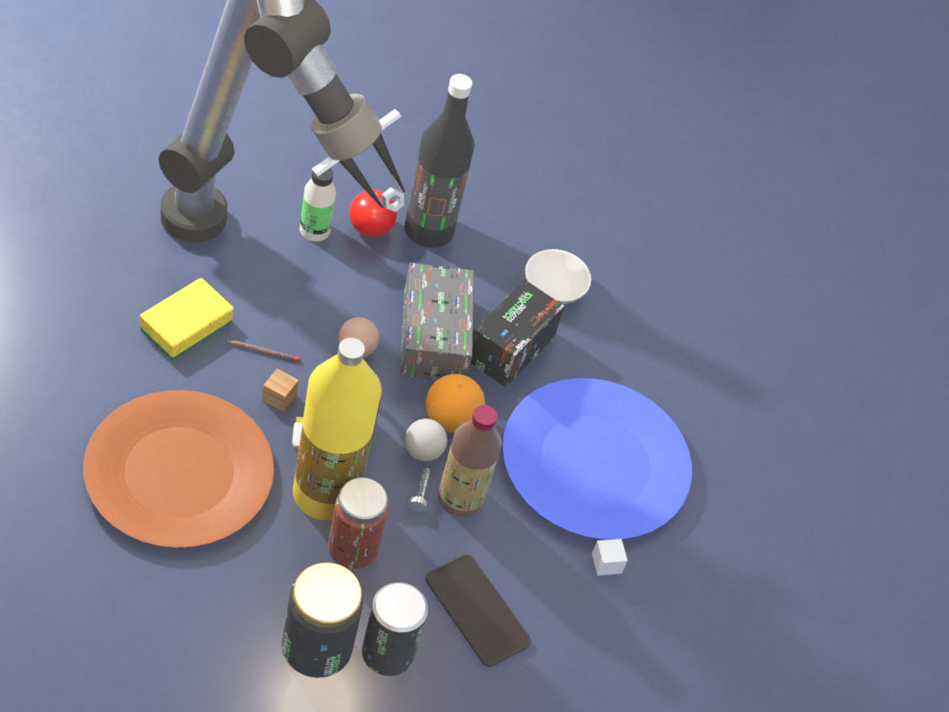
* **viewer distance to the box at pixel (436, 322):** 2.30 meters
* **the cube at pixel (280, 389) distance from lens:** 2.22 meters
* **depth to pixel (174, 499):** 2.13 meters
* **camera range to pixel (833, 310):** 2.52 meters
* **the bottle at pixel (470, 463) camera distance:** 2.09 meters
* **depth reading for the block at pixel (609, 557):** 2.15 meters
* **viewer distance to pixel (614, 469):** 2.27 meters
